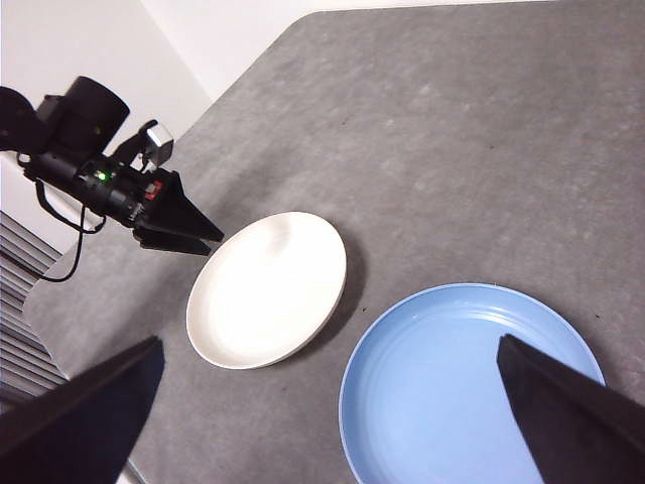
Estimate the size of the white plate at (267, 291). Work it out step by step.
Physical size ≈ 19.4 cm
Edges: (202, 356), (332, 226)
Apparent size = √((332 − 202)² + (356 − 226)²) = 184 px
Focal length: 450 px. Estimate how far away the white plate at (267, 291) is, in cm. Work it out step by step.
Depth = focal length × physical size / apparent size = 450 × 19.4 / 184 = 47.4 cm
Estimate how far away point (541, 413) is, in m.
0.101
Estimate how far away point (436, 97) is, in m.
0.609
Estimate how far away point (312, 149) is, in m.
0.657
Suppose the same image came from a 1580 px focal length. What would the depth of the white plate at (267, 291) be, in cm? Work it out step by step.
Depth = focal length × physical size / apparent size = 1580 × 19.4 / 184 = 166.6 cm
